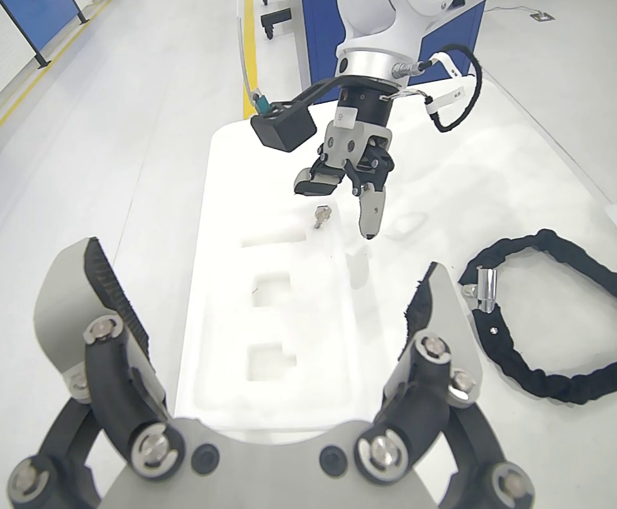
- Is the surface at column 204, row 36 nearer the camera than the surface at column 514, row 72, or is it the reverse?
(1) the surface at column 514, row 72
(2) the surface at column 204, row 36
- (1) the surface at column 514, row 72
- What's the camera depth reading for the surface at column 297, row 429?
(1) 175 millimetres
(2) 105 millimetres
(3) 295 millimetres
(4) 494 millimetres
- (3) 295 millimetres
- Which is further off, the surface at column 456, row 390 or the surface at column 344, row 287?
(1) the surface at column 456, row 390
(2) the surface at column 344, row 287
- (2) the surface at column 344, row 287
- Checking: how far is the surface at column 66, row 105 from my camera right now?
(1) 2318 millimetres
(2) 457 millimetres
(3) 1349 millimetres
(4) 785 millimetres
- (1) 2318 millimetres
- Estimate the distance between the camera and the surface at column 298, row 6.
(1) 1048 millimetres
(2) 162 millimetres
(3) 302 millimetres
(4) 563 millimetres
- (1) 1048 millimetres
